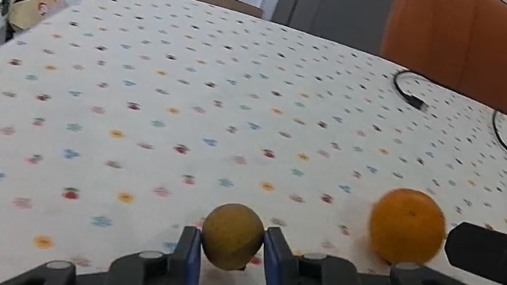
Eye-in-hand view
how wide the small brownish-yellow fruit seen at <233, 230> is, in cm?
2.1 cm
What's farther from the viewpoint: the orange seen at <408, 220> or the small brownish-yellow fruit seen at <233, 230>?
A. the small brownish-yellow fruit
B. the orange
B
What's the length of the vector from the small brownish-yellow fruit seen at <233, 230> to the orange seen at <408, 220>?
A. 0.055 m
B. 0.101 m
B
